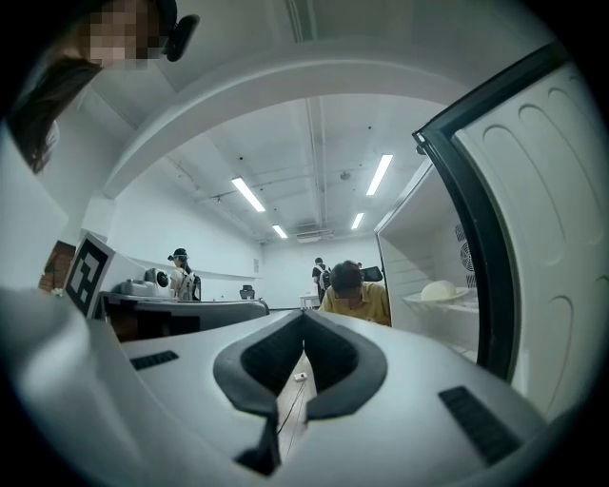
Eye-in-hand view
[request] Does point (x=234, y=165) fall at a range of less than 4 metres from the camera? True or false?
[reply] true
[request] Point (x=415, y=305) is how far from the camera in metres? No need to be exact.
[reply] 0.4 metres
[request] Say the depth of point (x=278, y=168). Report lengths in metres. No need to be exact.
[reply] 2.9 metres
[request] Of point (x=257, y=253) and point (x=277, y=164), which lies nearer to the camera?
[reply] point (x=277, y=164)
[request] What depth does the camera see point (x=216, y=209) at in metres? No need to be exact.
[reply] 3.7 metres
